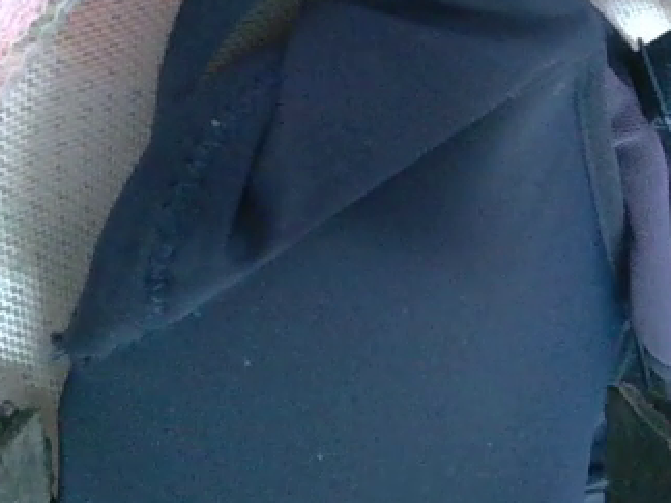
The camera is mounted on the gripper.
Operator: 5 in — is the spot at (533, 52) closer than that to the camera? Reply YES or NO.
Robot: YES
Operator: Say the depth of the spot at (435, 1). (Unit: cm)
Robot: 8.9 cm
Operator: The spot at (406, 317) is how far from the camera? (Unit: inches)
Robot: 4.1 in
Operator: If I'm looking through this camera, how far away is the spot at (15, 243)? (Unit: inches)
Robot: 3.7 in
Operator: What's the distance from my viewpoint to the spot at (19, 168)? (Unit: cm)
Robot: 8.8 cm
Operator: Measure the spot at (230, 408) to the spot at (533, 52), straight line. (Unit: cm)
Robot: 5.4 cm
